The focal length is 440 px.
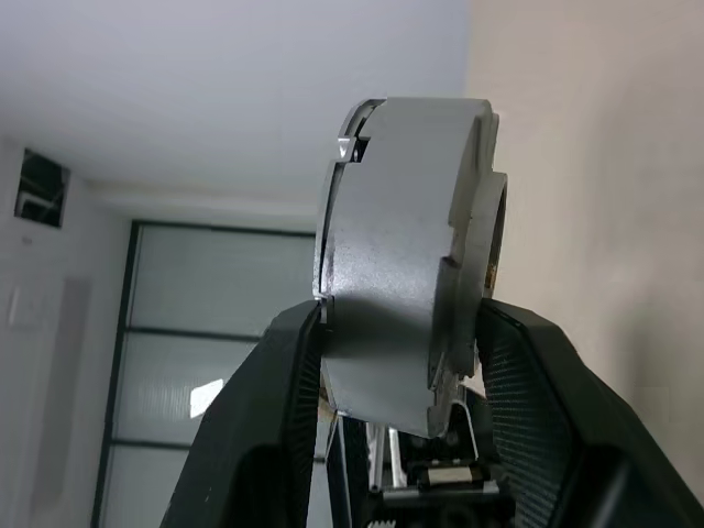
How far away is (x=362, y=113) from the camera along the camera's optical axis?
10.1 cm

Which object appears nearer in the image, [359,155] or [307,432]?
[307,432]

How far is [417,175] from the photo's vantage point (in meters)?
0.09

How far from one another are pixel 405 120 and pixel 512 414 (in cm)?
6.4

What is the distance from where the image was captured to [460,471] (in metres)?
0.15

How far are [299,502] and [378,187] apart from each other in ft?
0.19

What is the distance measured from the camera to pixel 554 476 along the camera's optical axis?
64mm

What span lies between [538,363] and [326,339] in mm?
43

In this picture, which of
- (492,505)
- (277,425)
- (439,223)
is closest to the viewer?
(277,425)

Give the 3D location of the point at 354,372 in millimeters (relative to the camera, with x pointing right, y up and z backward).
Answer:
(1, -23, -95)

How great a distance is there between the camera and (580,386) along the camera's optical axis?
0.07 meters

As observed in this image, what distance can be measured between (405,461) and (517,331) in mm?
101

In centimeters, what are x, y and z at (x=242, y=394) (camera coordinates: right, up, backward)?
(-1.6, -1.9, -6.5)

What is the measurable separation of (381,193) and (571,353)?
45mm

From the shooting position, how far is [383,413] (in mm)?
98

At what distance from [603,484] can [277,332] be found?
0.05 m

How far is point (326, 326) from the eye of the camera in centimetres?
9.2

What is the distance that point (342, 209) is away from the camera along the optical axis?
91mm

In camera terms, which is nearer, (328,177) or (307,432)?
(307,432)

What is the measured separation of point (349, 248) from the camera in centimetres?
9.0

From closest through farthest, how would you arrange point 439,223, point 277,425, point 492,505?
point 277,425 → point 439,223 → point 492,505

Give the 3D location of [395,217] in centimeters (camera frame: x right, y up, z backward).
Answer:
(0.9, 1.0, -8.7)
